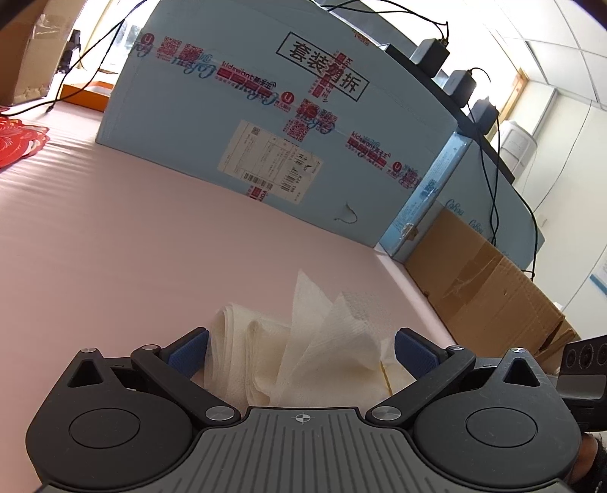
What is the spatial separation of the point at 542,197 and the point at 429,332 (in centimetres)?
224.2

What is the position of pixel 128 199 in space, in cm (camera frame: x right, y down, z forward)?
(-16.4, -5.8, 22.2)

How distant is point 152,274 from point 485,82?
10.467ft

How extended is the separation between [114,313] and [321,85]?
34.3cm

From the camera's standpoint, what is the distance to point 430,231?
1.604 ft

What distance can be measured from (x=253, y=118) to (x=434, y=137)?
0.939 ft

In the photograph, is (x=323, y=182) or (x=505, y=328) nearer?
(x=505, y=328)

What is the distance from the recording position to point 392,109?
0.355m

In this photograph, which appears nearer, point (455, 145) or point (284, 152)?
point (284, 152)

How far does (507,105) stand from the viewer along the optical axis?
1941 mm

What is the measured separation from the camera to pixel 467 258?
38.6 cm

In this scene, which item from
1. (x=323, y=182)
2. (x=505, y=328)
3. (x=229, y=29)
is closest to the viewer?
(x=229, y=29)

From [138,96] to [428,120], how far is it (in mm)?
413

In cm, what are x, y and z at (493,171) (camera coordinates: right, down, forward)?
(37.7, -17.9, 45.3)

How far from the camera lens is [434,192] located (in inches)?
18.34

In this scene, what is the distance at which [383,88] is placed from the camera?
33.4 centimetres

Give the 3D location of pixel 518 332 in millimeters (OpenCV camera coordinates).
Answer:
(265, 87, 270)

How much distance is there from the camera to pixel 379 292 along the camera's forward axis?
1.171 feet

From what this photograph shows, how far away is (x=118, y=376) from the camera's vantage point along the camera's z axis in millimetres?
74

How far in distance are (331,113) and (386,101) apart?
0.086m

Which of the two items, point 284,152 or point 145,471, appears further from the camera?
point 284,152

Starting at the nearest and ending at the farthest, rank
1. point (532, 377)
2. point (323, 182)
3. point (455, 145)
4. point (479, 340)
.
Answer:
point (532, 377) < point (479, 340) < point (323, 182) < point (455, 145)

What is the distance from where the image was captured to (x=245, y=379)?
0.132 meters
